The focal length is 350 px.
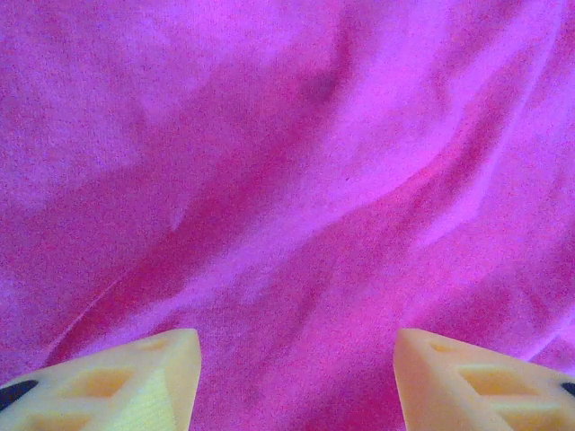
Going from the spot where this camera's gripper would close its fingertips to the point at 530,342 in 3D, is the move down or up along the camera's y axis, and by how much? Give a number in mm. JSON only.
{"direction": "down", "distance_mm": 34}

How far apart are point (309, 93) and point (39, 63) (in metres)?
0.078

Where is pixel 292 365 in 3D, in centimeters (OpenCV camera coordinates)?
(0.0, 5.5, 12.9)

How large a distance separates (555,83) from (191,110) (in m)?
0.182

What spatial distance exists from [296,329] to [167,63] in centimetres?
9.8

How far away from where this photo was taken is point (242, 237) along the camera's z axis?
0.382ft

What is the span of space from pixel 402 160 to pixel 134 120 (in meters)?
0.098

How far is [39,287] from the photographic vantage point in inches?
3.72

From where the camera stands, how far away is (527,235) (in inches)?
7.06

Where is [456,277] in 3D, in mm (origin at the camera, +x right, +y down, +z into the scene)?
(76, 28, 161)

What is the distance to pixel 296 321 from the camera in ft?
0.417

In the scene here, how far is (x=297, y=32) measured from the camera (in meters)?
0.118

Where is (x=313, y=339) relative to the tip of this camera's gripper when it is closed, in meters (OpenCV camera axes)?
(0.007, 0.011, 0.039)

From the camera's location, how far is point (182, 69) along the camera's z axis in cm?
10.5

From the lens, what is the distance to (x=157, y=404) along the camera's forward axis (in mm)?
68

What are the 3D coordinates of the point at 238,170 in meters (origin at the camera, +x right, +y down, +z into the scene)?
(-0.017, -0.015, 0.114)

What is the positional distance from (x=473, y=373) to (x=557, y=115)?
171 millimetres

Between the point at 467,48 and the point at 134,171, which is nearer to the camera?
the point at 134,171

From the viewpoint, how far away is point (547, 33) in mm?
170

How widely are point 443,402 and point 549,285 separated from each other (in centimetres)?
16.9

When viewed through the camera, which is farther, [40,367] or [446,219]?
[446,219]

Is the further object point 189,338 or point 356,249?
point 356,249

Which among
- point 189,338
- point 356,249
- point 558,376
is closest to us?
point 558,376

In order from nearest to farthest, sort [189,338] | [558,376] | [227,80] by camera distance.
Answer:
[558,376] < [189,338] < [227,80]

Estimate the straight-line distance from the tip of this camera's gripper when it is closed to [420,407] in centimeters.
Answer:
3.2

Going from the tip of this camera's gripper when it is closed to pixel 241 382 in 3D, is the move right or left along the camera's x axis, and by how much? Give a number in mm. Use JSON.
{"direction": "left", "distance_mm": 19}

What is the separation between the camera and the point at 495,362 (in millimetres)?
70
